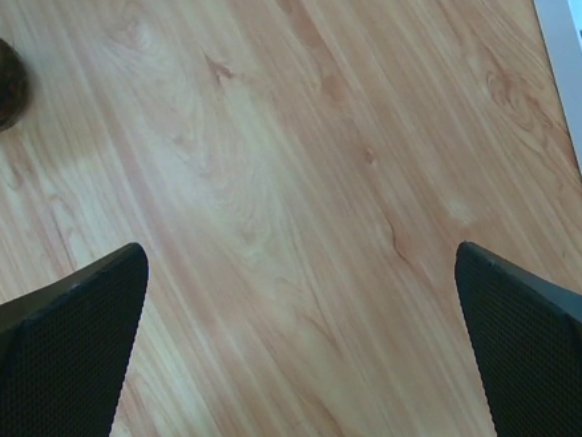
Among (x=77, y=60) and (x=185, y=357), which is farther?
(x=77, y=60)

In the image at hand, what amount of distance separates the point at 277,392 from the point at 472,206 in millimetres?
163

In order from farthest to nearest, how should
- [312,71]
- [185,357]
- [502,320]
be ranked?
[312,71] → [185,357] → [502,320]

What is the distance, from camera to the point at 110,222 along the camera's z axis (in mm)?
321

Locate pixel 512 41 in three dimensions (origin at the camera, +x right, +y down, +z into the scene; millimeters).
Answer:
(147, -117, 330)

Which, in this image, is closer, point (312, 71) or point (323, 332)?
point (323, 332)

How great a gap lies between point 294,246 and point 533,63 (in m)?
0.197

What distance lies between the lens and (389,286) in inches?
12.31

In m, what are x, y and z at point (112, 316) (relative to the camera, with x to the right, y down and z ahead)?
(-0.043, 0.024, 0.127)

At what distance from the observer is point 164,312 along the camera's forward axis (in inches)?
12.34

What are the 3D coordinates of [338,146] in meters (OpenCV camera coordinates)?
(0.030, -0.046, 0.324)

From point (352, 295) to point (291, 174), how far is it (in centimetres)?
8.3

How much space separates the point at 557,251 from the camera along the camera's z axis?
0.313 meters

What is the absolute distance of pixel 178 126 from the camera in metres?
0.328

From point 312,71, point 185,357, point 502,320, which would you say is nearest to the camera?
point 502,320

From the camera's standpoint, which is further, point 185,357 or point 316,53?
point 316,53

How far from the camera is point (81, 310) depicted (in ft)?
0.362

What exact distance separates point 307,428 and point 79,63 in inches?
10.64

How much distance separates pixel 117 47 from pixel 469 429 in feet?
1.061

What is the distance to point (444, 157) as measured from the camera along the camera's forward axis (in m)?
0.322

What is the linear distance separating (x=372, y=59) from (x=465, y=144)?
0.267ft

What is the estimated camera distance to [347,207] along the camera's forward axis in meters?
0.319

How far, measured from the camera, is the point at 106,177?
12.79 inches
